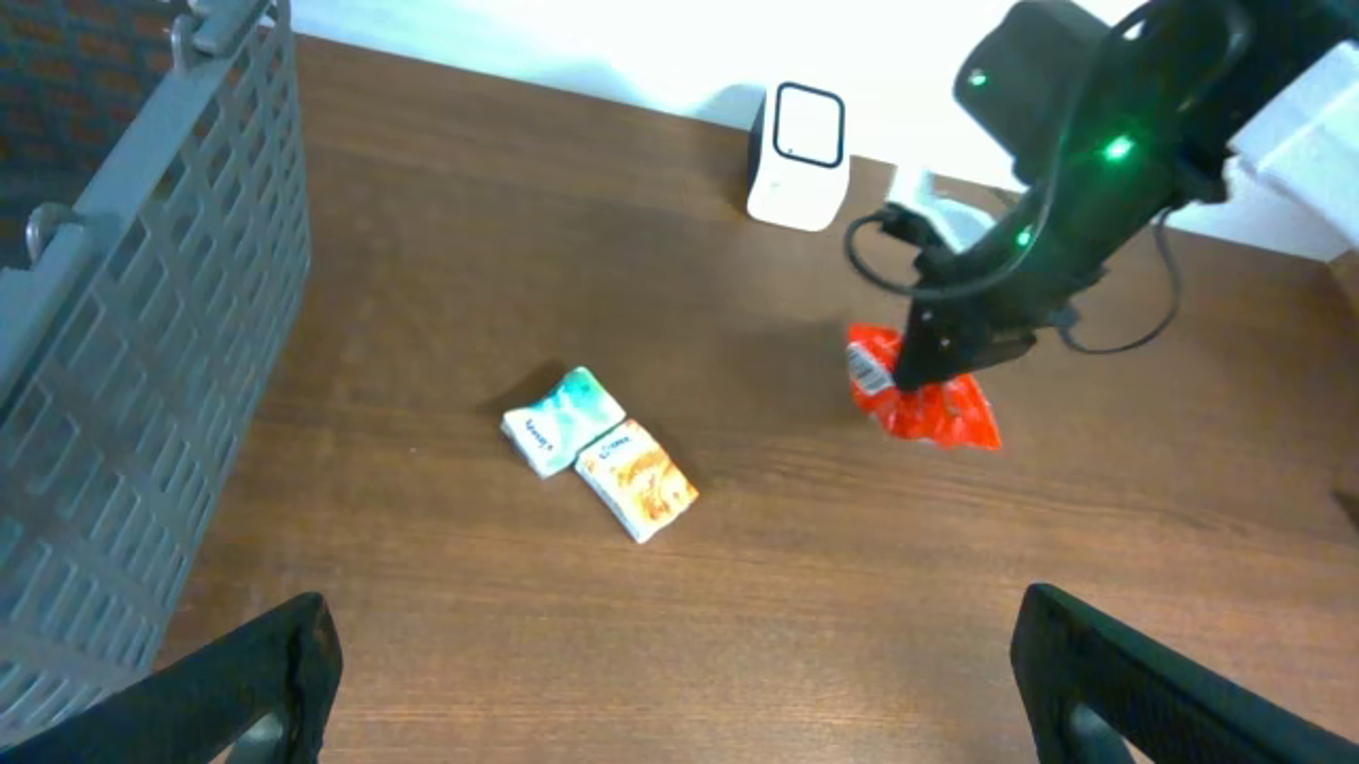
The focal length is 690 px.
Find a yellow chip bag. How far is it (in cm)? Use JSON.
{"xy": [625, 465], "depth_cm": 48.4}
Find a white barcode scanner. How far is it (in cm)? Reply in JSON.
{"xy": [799, 160], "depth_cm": 64.8}
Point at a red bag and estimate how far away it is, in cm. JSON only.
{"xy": [941, 414], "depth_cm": 48.7}
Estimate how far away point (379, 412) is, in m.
0.488
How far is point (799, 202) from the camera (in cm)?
66.9
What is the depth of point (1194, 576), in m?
0.604
